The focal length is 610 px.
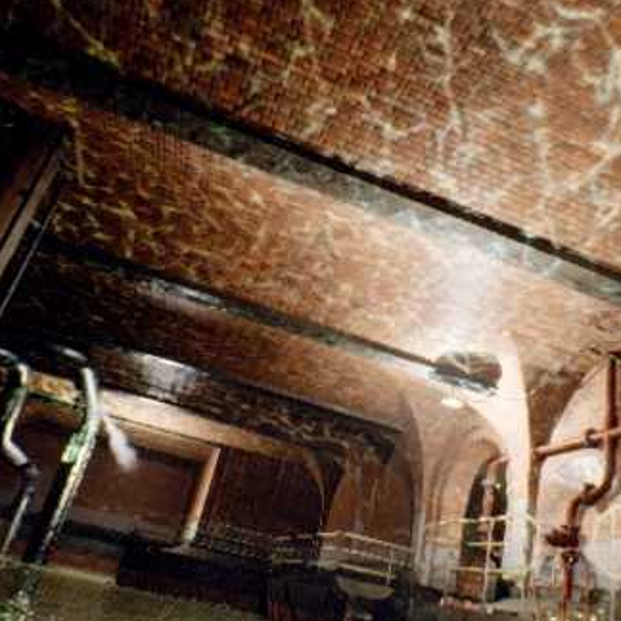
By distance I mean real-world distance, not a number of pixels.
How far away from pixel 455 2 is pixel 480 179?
2305 mm

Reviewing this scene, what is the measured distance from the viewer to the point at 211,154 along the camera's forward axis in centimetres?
816

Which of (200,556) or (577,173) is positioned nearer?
(577,173)

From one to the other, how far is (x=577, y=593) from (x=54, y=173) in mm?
10648

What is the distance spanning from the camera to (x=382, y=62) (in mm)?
6307

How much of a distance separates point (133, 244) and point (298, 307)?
3.19m

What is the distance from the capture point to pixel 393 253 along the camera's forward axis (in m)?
9.71

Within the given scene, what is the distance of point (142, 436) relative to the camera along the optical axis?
29.2 m

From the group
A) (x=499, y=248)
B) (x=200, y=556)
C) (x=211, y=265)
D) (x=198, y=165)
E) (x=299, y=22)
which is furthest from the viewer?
(x=200, y=556)

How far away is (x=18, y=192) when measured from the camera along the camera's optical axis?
858 centimetres

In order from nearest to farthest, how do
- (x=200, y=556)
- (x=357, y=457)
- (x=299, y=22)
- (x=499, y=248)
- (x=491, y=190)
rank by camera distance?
(x=299, y=22), (x=491, y=190), (x=499, y=248), (x=357, y=457), (x=200, y=556)

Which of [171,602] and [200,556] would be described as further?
[200,556]

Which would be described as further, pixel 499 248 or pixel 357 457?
pixel 357 457

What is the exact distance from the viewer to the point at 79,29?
6727 millimetres

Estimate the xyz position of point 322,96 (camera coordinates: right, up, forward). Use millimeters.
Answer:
(163, 2398, 6808)

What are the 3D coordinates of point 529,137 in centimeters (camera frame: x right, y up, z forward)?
(249, 197, 668)

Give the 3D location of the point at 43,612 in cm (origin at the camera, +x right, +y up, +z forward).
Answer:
(-1174, -1339, 2888)

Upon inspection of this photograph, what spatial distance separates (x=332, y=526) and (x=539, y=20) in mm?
22215

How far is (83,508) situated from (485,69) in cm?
3225

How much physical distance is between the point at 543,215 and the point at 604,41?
2.52 metres

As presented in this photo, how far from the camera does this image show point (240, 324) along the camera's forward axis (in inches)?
555

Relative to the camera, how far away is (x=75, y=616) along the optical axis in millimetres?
29132

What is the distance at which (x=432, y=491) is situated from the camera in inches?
654
